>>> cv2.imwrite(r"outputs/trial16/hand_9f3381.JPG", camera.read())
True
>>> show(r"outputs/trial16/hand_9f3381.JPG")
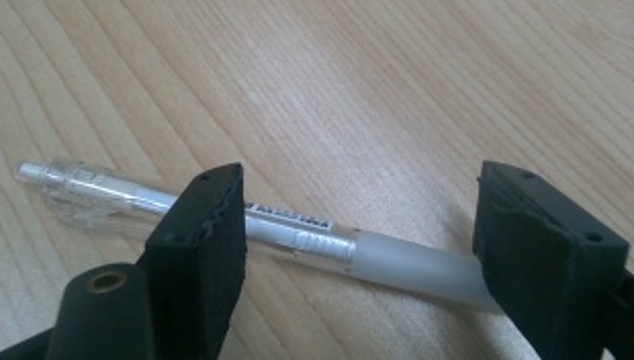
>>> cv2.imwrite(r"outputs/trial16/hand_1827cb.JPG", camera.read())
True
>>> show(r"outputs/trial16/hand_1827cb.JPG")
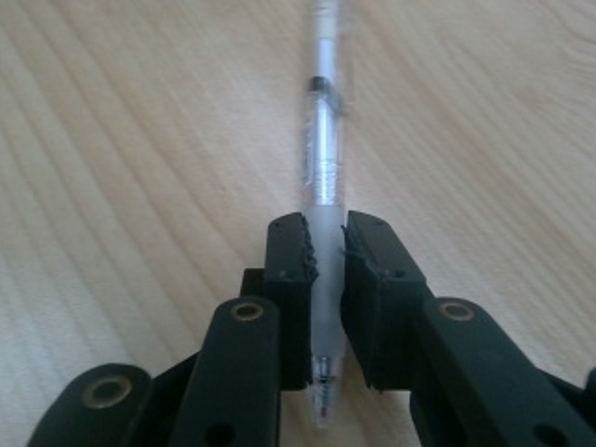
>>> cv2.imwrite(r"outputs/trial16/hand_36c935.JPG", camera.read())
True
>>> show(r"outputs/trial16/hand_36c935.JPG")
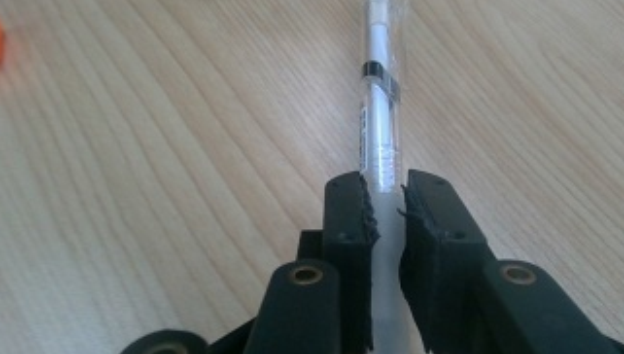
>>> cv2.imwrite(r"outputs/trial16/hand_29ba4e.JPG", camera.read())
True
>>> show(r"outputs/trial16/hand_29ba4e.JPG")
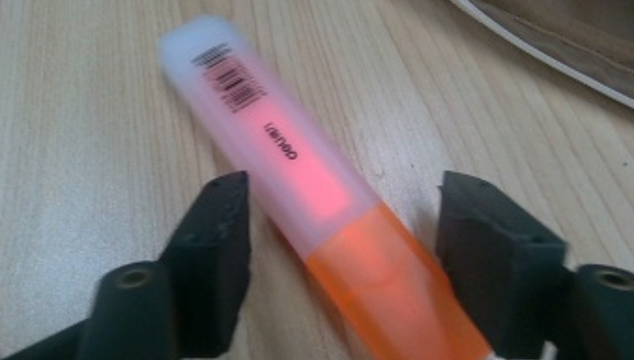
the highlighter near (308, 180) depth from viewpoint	0.102 meters
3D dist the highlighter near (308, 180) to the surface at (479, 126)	0.058 meters
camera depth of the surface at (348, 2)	0.144 meters
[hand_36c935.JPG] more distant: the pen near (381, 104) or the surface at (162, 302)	The surface at (162, 302)
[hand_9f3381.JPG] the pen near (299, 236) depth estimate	0.108 meters
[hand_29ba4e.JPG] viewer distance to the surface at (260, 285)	0.104 meters
